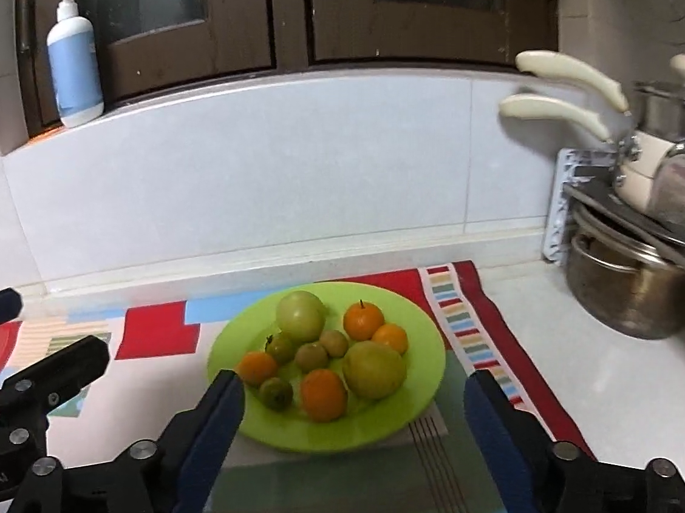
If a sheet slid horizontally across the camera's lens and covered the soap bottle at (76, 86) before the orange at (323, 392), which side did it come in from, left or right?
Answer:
Left.
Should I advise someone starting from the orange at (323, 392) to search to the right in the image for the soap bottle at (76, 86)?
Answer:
No.
